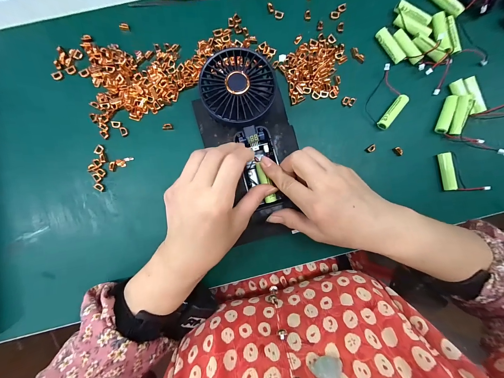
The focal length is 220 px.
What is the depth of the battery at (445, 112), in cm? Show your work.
Endpoints: (454, 95), (439, 133)
Physical size ≈ 5.4 cm
Size in pixels = √((454 − 439)² + (133 − 95)²) = 41 px
Depth = focal length × physical size / size in pixels = 220 × 5.4 / 41 = 29.0 cm
